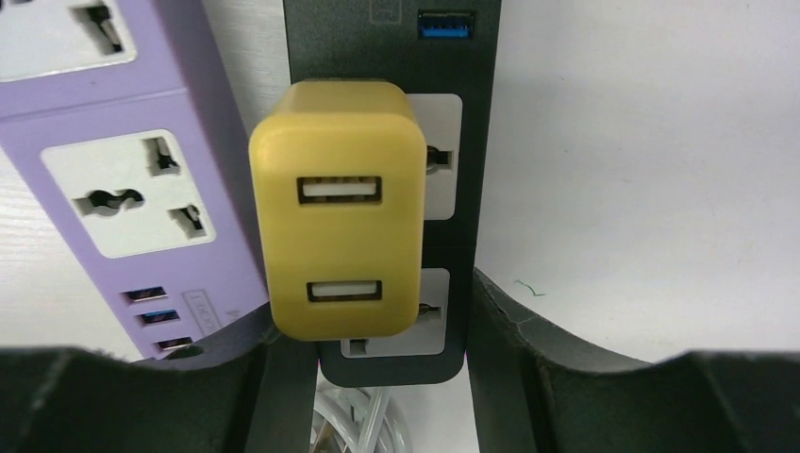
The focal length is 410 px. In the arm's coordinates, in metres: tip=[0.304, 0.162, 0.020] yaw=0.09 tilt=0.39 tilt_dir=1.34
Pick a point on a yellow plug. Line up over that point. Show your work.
Yellow plug: pixel (337, 143)
Where the gripper would land: (393, 273)
Error right in the picture ≈ -0.016 m
Error up in the picture ≈ 0.066 m
Picture right, in the arm's axes = (cos(yaw), sin(yaw)) = (cos(0.09), sin(0.09)) = (0.996, 0.090)
Picture up, in the arm's axes = (-sin(yaw), cos(yaw)) = (-0.090, 0.996)
Move = error right · picture right + error up · picture up = -0.016 · (0.996, 0.090) + 0.066 · (-0.090, 0.996) = (-0.022, 0.064) m
Target = tip + move = (0.304, 0.162) + (-0.022, 0.064) = (0.282, 0.226) m
Length of the move = √((-0.022)² + 0.064²) = 0.068 m
Lined up to begin with (within 0.02 m)? 0.068 ≥ 0.02, so no
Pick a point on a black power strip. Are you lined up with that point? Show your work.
Black power strip: pixel (421, 44)
Where the gripper would land: (393, 273)
Error right in the picture ≈ 0.004 m
Error up in the picture ≈ 0.079 m
Picture right, in the arm's axes = (cos(yaw), sin(yaw)) = (cos(0.09), sin(0.09)) = (0.996, 0.090)
Picture up, in the arm's axes = (-sin(yaw), cos(yaw)) = (-0.090, 0.996)
Move = error right · picture right + error up · picture up = 0.004 · (0.996, 0.090) + 0.079 · (-0.090, 0.996) = (-0.003, 0.079) m
Target = tip + move = (0.304, 0.162) + (-0.003, 0.079) = (0.301, 0.241) m
Length of the move = √((-0.003)² + 0.079²) = 0.079 m
Lined up (within 0.02 m)? 0.079 ≥ 0.02, so no
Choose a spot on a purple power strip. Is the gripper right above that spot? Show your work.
Purple power strip: pixel (162, 92)
Where the gripper would land: (393, 273)
Error right in the picture ≈ -0.057 m
Error up in the picture ≈ 0.068 m
Picture right, in the arm's axes = (cos(yaw), sin(yaw)) = (cos(0.09), sin(0.09)) = (0.996, 0.090)
Picture up, in the arm's axes = (-sin(yaw), cos(yaw)) = (-0.090, 0.996)
Move = error right · picture right + error up · picture up = -0.057 · (0.996, 0.090) + 0.068 · (-0.090, 0.996) = (-0.063, 0.063) m
Target = tip + move = (0.304, 0.162) + (-0.063, 0.063) = (0.241, 0.225) m
Length of the move = √((-0.063)² + 0.063²) = 0.089 m
Lined up (within 0.02 m)? 0.089 ≥ 0.02, so no
